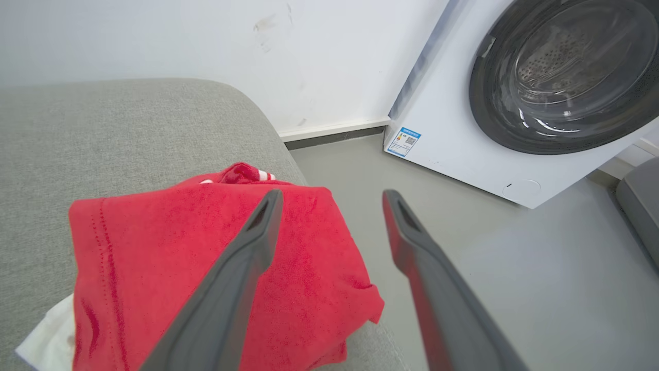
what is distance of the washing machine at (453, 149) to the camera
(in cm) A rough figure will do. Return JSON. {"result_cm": 83}
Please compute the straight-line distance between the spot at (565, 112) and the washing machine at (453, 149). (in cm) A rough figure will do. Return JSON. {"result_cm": 30}
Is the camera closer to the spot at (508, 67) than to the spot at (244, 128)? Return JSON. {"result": false}
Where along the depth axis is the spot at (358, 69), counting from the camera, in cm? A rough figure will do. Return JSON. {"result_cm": 69}
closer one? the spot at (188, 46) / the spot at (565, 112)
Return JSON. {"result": "spot at (188, 46)"}
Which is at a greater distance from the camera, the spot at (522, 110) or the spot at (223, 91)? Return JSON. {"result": "spot at (522, 110)"}
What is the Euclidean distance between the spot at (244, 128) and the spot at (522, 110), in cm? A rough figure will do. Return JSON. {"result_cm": 73}
